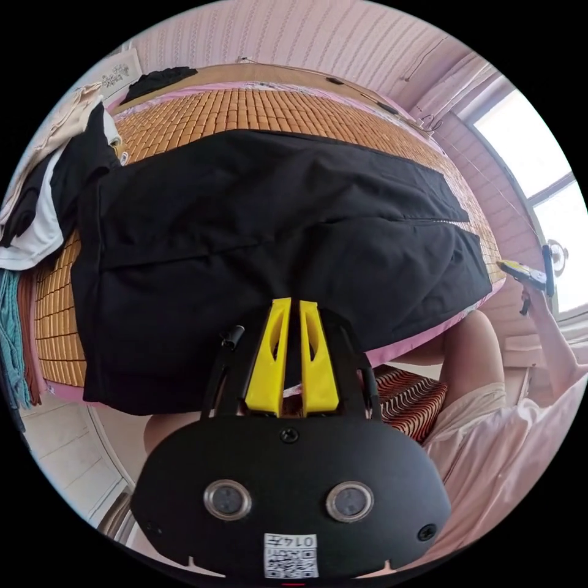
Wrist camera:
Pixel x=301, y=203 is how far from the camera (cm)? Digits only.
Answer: 21.4
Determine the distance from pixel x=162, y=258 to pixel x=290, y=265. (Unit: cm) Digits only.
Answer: 14.6
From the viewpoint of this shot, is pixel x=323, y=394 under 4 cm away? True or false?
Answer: false
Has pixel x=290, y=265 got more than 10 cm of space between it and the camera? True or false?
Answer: true
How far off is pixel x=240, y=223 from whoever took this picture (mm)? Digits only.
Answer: 187
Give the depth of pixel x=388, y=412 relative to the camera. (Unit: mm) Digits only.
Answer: 265
